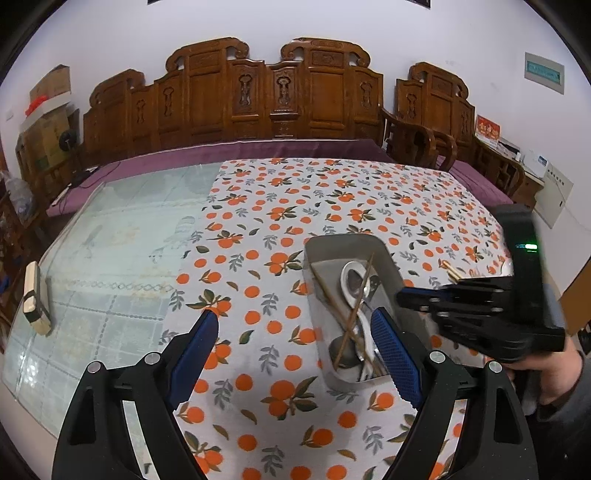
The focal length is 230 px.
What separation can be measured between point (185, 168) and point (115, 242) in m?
0.346

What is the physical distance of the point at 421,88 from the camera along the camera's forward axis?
3.355ft

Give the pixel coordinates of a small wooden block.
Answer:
[35, 291]

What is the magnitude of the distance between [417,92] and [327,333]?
155.9cm

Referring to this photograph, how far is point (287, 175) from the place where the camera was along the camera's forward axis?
0.587m

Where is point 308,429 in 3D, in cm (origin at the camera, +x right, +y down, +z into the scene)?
(1.5, 19.2, 19.0)

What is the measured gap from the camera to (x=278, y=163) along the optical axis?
0.649 meters

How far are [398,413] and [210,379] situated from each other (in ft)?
0.742

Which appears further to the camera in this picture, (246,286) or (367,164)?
(367,164)

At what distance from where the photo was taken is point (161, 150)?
1.157 m

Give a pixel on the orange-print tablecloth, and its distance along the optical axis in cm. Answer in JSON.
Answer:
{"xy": [281, 206], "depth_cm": 47.7}

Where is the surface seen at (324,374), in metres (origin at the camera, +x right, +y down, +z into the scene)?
(0.034, 0.143, 0.234)

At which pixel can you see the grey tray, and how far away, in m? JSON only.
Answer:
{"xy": [345, 241], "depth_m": 0.342}

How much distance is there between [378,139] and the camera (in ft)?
3.913

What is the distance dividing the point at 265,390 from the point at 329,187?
18.33 inches

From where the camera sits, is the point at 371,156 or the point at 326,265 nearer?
the point at 326,265

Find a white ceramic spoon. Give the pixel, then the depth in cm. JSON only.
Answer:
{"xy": [345, 287], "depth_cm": 29.9}

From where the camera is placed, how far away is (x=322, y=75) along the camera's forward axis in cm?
101.4

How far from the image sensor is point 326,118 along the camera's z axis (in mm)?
1145

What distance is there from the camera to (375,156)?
1038mm
